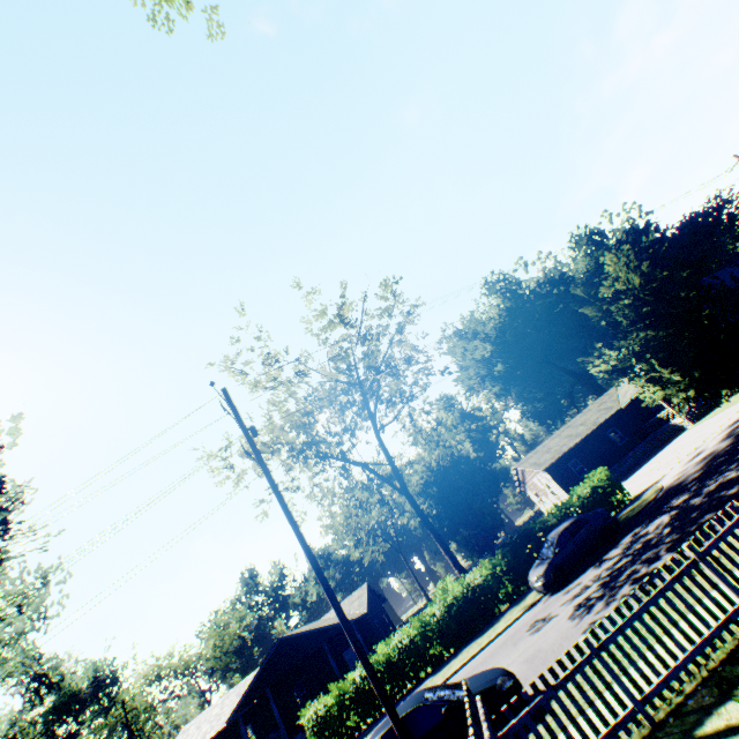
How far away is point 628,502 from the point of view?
67.9 ft

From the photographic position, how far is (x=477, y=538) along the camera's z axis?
2312 inches

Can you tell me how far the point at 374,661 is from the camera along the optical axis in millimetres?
19984

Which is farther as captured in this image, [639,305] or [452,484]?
[452,484]

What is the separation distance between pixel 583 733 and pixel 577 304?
10537mm

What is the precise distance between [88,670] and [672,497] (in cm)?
9796

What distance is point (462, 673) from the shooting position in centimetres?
1520

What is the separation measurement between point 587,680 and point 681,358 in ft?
25.7

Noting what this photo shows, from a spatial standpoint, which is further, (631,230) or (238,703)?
(631,230)

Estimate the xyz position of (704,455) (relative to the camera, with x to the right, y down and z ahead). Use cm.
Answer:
(1644, 422, 1811)

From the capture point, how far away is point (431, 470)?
5938 centimetres

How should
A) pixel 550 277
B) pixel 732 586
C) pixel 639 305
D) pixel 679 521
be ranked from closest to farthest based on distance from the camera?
1. pixel 732 586
2. pixel 639 305
3. pixel 679 521
4. pixel 550 277

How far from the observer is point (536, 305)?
192 ft

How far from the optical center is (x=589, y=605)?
38.5 feet

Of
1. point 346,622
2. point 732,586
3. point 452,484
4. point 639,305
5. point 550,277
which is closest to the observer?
point 732,586

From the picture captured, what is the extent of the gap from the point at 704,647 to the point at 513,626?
12.1m

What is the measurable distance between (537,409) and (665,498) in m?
57.0

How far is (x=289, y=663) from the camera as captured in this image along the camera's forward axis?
90.2 feet

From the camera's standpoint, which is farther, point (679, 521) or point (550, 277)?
point (550, 277)

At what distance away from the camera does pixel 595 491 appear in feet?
71.1

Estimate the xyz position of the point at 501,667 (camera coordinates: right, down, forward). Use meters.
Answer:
(3.33, 7.51, 9.30)

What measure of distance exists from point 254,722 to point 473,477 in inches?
1700

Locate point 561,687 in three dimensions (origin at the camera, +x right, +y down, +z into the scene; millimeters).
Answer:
(3144, 5203, 6043)
